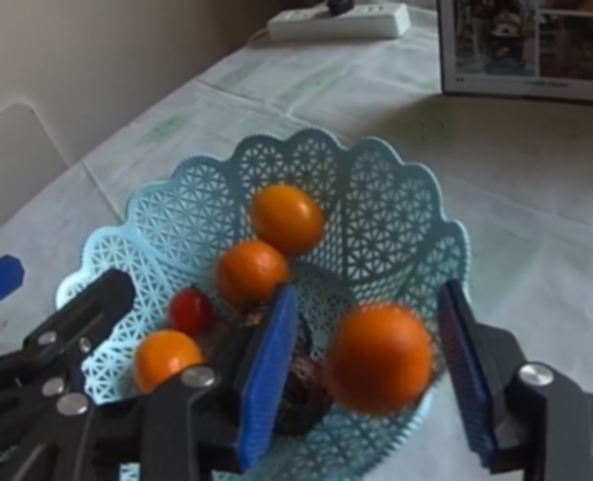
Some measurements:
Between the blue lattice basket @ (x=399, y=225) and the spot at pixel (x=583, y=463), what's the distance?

Approximately 172 millimeters

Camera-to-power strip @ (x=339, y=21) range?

Approximately 464 millimeters

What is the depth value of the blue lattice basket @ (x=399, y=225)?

Approximately 216 millimeters

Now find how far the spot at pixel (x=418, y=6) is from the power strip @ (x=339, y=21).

Approximately 109 millimeters

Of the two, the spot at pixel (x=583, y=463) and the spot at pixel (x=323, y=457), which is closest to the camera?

The spot at pixel (x=583, y=463)

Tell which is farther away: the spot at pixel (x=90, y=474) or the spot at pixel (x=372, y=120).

The spot at pixel (x=372, y=120)

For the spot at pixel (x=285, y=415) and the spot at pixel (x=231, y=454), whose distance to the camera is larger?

The spot at pixel (x=285, y=415)

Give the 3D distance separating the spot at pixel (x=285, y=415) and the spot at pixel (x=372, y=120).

Approximately 246 millimeters

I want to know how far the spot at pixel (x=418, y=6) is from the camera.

Approximately 472 millimeters

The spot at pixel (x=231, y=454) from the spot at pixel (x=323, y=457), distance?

Approximately 103 millimeters

